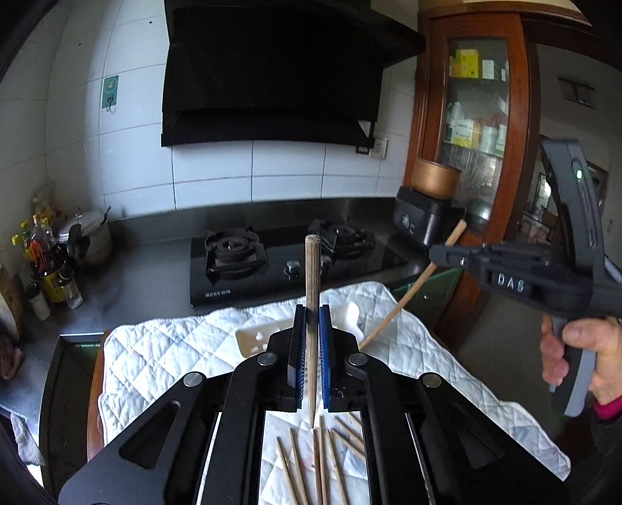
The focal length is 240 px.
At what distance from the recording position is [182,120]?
2.174 feet

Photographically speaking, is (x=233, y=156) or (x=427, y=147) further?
(x=427, y=147)

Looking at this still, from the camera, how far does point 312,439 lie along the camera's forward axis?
0.937 ft

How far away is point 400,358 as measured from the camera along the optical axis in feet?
1.453

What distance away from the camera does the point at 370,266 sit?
32.04 inches

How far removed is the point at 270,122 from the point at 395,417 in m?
0.935

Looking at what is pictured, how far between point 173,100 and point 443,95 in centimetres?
122.3

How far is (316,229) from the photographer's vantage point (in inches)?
37.97

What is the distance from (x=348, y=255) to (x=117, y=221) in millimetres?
940

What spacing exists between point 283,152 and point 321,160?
18.4 centimetres

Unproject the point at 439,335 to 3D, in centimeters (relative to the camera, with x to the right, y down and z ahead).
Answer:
(71.1, 47.3, 116.4)

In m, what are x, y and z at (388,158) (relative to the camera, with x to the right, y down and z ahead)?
(0.396, -0.495, 1.164)

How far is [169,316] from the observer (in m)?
0.512

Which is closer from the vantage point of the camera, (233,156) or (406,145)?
(233,156)

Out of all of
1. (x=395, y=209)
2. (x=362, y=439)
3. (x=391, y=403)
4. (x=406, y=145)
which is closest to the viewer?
(x=391, y=403)

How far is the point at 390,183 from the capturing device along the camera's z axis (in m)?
1.244

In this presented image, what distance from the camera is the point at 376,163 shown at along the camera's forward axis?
115.0 cm

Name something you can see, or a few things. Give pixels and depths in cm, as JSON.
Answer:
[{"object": "wooden chopstick", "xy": [312, 267], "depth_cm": 11.5}, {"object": "white quilted cloth", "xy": [163, 350], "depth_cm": 39.3}]
